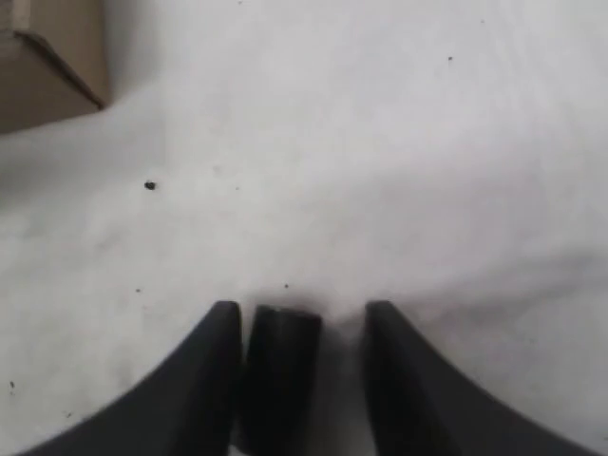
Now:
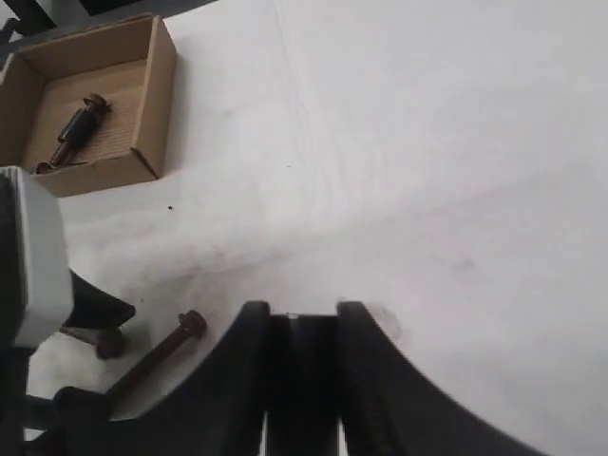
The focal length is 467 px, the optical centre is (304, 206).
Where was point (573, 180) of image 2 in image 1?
out of view
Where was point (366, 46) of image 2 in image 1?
out of view
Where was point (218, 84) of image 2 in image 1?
out of view
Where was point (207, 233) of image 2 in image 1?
[265, 250]
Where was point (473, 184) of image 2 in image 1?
out of view
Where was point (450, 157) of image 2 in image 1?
out of view
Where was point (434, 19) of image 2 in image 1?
out of view
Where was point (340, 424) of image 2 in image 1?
on the gripper
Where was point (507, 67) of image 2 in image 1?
out of view
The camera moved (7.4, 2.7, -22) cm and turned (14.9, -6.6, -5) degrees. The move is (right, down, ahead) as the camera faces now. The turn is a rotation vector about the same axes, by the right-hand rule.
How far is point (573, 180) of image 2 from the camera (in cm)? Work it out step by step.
In image 1: out of view, so can't triangulate
Depth by eye ≈ 30.0 cm
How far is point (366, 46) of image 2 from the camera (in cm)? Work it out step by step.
In image 1: out of view, so can't triangulate
Depth by eye ≈ 41.1 cm
